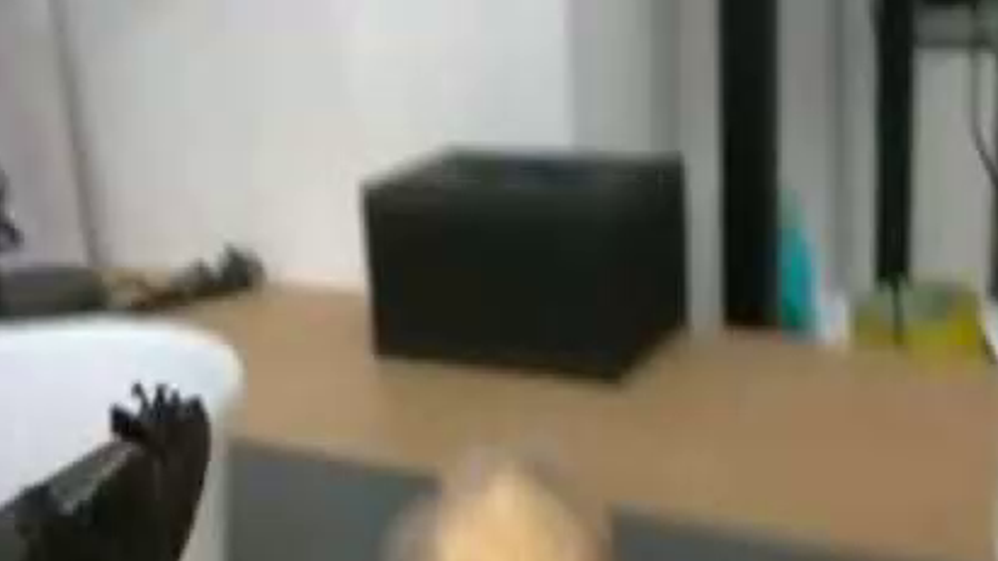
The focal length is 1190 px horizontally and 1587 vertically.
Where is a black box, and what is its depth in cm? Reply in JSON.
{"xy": [513, 256], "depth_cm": 78.4}
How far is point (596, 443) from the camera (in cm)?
69.5
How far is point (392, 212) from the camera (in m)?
0.817
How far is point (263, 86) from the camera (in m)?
1.015
